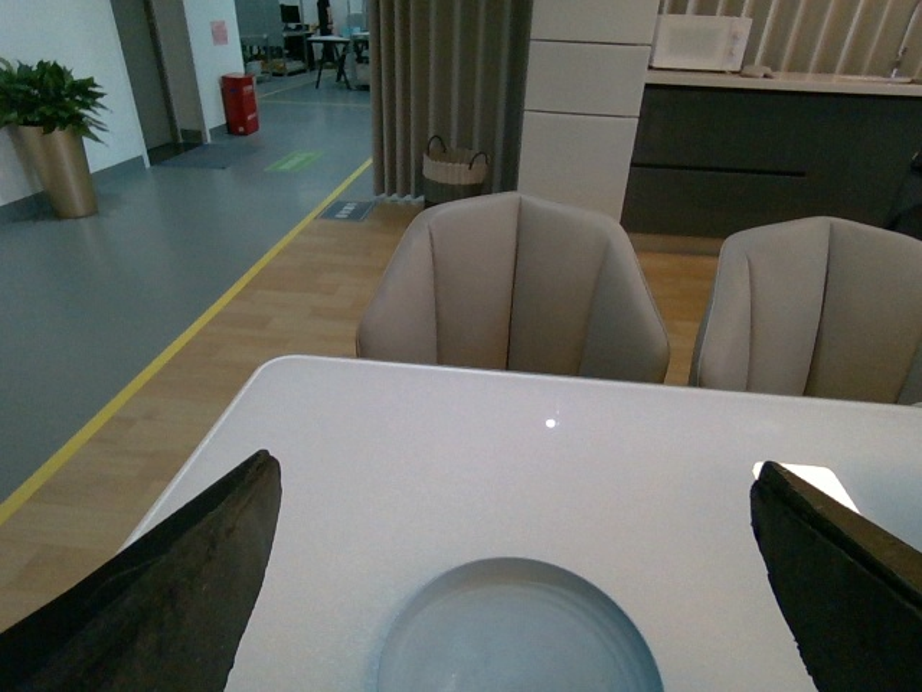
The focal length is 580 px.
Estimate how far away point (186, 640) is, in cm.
7.3
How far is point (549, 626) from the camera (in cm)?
45.3
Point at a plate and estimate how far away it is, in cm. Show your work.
Location: (512, 632)
Edges: (392, 624), (633, 624)
Span in the image = 633 - 392 = 241 px
Physical span ~ 18.6 cm
Distance from the camera = focal length * physical span / span in the image = 580 * 18.6 / 241 = 44.8 cm
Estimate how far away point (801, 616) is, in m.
0.08
